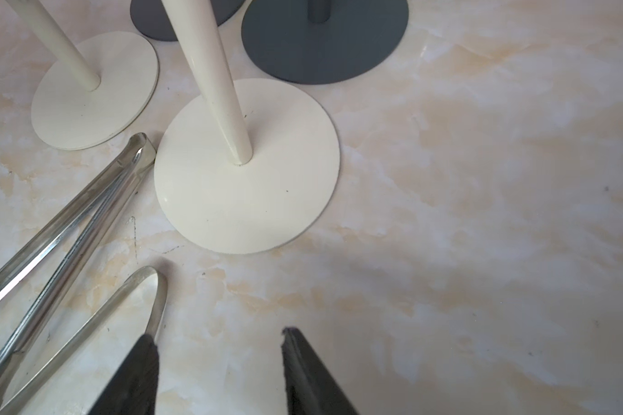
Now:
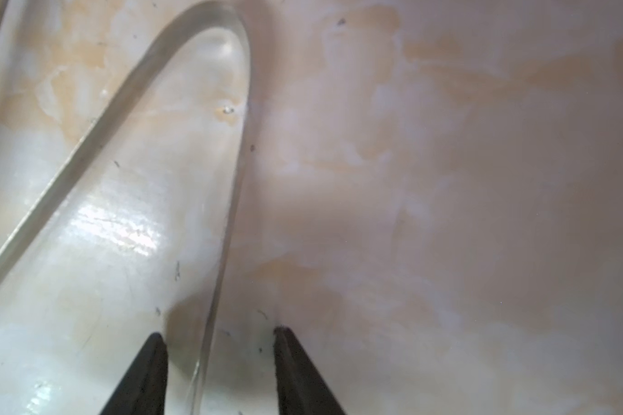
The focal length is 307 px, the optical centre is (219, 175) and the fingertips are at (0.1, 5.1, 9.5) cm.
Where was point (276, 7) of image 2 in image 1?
[180, 266]
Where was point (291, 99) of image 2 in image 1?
[182, 304]
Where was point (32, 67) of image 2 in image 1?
[88, 284]
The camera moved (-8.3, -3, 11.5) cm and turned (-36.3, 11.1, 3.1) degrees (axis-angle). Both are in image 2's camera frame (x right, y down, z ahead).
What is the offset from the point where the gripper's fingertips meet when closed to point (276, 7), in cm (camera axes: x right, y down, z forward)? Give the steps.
Same point in image 1: (180, 266)
Lens distortion: small
Without the rotation = (180, 266) rotated by (36.3, -11.1, -3.1) degrees = (114, 68)
Disparity in x = 114 - 276 = -162 px
Pixels from centre = 114 - 219 = -105 px
Depth = (focal length · move right - pixels from centre · move ahead) / disparity = (307 · (-8.3) - (-105) · 11.5) / (-162) = (-2548.1 - (-1207.5)) / (-162) = -1340.6 / (-162) = 8.3 cm
Right of the camera ≈ 1.5 cm
Down from the camera ≈ -4.2 cm
From the fingertips = (right, down, depth) - fingertips = (1.5, -4.2, 8.3) - (0.1, 5.1, 9.5) = (1.4, -9.3, -1.2) cm
Would the fingertips close on that exact spot? no
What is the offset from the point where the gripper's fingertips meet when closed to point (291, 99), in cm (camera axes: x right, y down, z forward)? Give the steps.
Same point in image 1: (182, 304)
Lens distortion: small
Without the rotation = (182, 304) rotated by (36.3, -11.1, -3.1) degrees = (123, 105)
Disparity in x = 123 - 291 = -168 px
Pixels from centre = 123 - 219 = -96 px
Depth = (focal length · move right - pixels from centre · move ahead) / disparity = (307 · (-8.3) - (-96) · 11.5) / (-168) = (-2548.1 - (-1104)) / (-168) = -1444.1 / (-168) = 8.6 cm
Right of the camera = (x - centre x) · depth / focal length = (291 - 219) · 8.6 / 307 = 2.0 cm
Down from the camera = (y - centre y) · depth / focal length = (99 - 175) · 8.6 / 307 = -2.1 cm
From the fingertips = (right, down, depth) - fingertips = (2.0, -2.1, 8.6) - (0.1, 5.1, 9.5) = (1.9, -7.2, -0.9) cm
Would the fingertips close on that exact spot? no
